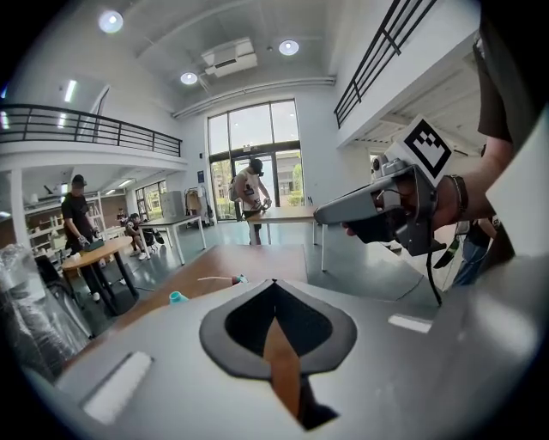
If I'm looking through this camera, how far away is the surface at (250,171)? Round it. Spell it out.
six feet
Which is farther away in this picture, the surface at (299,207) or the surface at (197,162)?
the surface at (197,162)
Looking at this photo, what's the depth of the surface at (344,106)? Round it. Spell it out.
nine feet
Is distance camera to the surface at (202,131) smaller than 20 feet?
yes
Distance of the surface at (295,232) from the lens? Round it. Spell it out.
ten feet
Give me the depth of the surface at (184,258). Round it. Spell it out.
seven feet
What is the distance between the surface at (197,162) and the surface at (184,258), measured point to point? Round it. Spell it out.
twelve feet
